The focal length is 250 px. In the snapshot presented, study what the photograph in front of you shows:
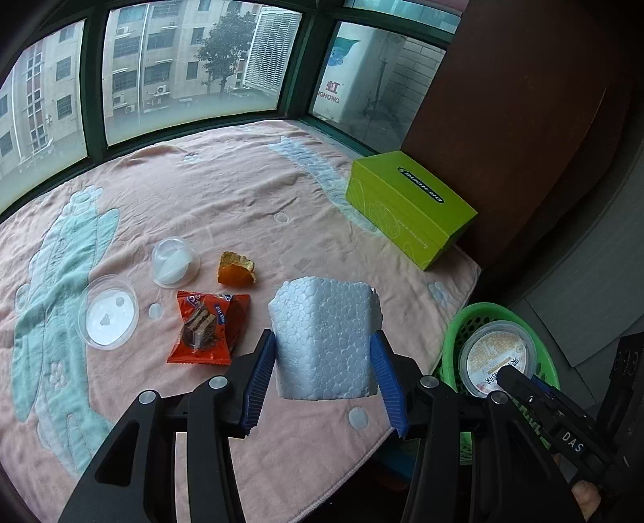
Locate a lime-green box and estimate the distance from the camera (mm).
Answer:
(406, 207), 361 mm

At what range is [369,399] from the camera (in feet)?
0.792

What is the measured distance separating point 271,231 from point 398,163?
0.885 ft

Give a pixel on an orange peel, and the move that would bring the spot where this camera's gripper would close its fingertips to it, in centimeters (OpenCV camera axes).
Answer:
[236,269], offset (-9.8, -4.0, 14.6)

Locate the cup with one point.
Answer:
(494, 357)

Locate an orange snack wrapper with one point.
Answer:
(207, 327)

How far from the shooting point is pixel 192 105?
49.8cm

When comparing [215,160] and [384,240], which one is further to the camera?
[215,160]

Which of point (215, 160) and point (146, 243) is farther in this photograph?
point (215, 160)

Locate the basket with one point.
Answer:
[463, 326]

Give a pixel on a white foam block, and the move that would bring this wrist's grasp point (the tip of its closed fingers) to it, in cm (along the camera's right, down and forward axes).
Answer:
(325, 338), offset (0.2, -0.6, -2.1)

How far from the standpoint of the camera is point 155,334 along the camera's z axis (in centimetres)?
22.4

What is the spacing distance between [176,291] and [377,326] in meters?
0.248

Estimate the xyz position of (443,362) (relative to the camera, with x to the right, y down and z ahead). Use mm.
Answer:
(146, 107, 258)

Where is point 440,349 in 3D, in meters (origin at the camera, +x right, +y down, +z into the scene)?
(0.162, 0.104, 0.300)

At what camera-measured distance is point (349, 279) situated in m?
0.341

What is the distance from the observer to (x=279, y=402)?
21.9 centimetres

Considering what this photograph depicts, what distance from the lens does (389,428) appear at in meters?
0.224

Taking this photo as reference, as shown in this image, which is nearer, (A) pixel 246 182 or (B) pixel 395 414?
(B) pixel 395 414

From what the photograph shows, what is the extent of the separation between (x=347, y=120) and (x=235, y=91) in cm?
52.8

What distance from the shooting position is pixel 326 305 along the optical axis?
114 mm

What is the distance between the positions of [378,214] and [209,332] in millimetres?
330

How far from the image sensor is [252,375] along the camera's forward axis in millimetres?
81
